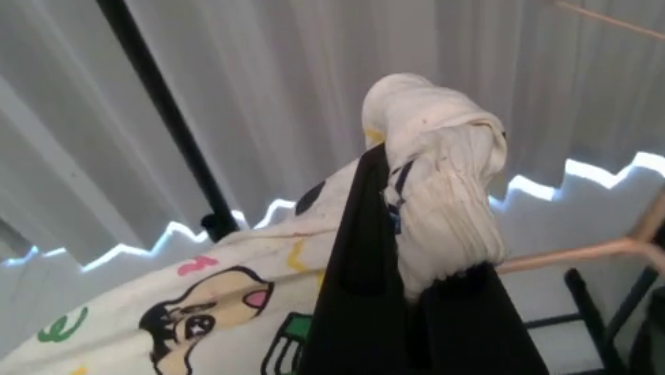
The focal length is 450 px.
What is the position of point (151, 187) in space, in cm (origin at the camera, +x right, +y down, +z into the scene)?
(-55.8, -0.2, 140.9)

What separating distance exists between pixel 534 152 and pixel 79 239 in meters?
1.567

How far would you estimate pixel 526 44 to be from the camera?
1100mm

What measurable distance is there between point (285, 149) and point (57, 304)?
2.901ft

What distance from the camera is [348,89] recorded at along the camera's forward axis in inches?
46.46

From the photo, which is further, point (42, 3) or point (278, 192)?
point (278, 192)

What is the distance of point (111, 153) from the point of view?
1280 millimetres

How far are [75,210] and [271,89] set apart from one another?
0.785 metres

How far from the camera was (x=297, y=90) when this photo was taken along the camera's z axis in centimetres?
117.8

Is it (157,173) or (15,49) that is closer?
(15,49)

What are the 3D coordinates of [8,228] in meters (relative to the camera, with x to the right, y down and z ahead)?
(-1.065, 0.133, 1.516)

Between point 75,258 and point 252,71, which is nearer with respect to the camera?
point 252,71

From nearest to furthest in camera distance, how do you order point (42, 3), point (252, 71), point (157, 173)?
point (42, 3), point (252, 71), point (157, 173)

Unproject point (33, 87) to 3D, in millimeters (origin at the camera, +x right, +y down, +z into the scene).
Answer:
(-714, -239, 1082)

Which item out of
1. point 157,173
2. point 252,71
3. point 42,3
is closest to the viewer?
point 42,3

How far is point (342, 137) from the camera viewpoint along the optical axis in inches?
52.28

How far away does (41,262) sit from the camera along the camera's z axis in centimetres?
157.2

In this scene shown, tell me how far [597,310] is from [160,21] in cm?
129.4

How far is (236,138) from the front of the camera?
130.3 cm

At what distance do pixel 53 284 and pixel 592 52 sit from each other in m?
1.785

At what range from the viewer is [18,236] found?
1557mm

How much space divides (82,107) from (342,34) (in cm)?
68.5

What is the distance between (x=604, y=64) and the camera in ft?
3.808
